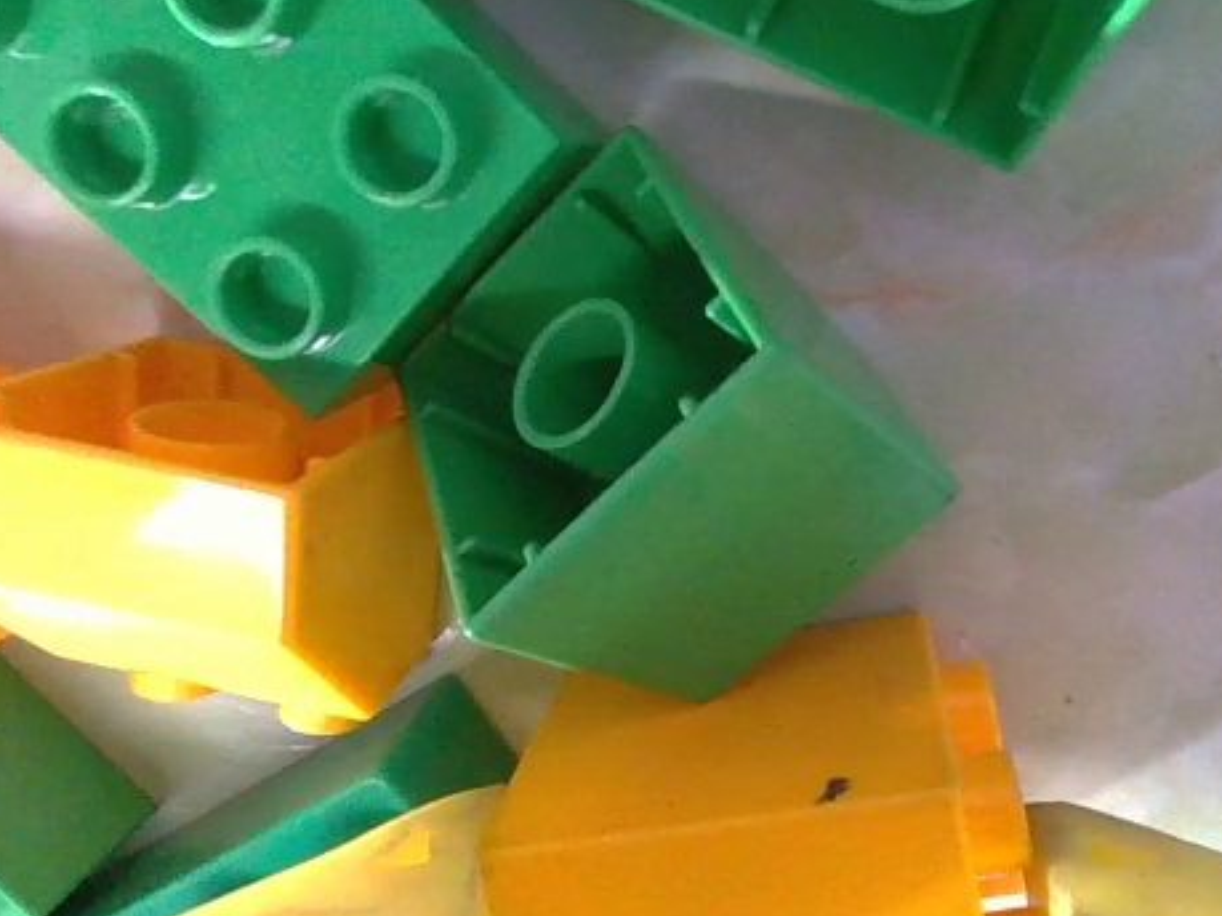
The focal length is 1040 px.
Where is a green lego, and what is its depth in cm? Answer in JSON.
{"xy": [672, 461], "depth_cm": 7.8}
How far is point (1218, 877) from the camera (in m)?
0.073
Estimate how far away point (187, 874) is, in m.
0.102
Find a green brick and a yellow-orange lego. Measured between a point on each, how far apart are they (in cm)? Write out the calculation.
Green brick: pixel (14, 805), depth ≈ 10.8 cm
Yellow-orange lego: pixel (736, 885), depth ≈ 7.7 cm
Difference in the image plane ≈ 7.7 cm
Depth difference = 10.8 - 7.7 = 3.1 cm
Total distance = sqrt(difference in the image plane^2 + depth difference^2) = sqrt(7.7^2 + 3.1^2) = 8.3 cm
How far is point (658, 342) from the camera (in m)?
0.084
